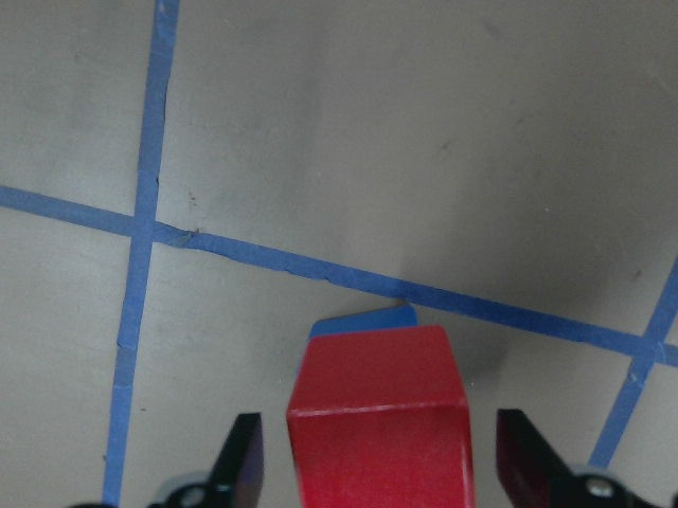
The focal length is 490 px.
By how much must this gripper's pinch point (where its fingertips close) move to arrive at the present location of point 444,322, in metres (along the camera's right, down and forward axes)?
(0.036, -0.026, 0.066)

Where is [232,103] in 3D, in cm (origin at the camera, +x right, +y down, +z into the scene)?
(-4.6, -6.4, 20.8)

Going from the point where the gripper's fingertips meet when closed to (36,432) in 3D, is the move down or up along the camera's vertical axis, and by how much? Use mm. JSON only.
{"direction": "down", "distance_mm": 37}

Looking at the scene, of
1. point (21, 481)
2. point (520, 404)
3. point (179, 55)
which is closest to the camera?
point (179, 55)

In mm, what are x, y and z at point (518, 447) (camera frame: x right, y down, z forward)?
(48, 52, 133)

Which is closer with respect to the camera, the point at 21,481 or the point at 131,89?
the point at 131,89

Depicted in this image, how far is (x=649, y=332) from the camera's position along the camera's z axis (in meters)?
0.221

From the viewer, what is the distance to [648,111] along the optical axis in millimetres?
197

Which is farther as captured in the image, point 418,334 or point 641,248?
point 641,248

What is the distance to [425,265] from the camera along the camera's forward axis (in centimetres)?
22.0

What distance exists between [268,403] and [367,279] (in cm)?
8.1

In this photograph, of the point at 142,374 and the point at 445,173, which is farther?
the point at 142,374

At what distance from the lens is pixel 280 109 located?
0.207 meters

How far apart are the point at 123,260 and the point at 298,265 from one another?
82 mm

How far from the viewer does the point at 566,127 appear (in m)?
0.201

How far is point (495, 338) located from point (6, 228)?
233mm

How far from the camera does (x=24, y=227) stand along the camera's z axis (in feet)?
0.753

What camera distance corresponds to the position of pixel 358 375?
0.492ft

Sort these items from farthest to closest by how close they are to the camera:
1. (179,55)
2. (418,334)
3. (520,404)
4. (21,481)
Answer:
(21,481) → (520,404) → (179,55) → (418,334)

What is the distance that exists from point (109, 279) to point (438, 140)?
0.538ft

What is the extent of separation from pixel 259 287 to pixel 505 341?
0.116 m

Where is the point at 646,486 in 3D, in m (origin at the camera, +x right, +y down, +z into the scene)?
(0.151, 0.115, 0.241)

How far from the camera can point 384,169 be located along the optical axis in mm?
211

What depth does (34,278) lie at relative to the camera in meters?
0.236

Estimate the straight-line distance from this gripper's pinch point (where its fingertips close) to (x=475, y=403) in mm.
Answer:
93

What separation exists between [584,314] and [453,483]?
121mm

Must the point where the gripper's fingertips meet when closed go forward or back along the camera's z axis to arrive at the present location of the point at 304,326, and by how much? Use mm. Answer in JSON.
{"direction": "forward", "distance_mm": 72}
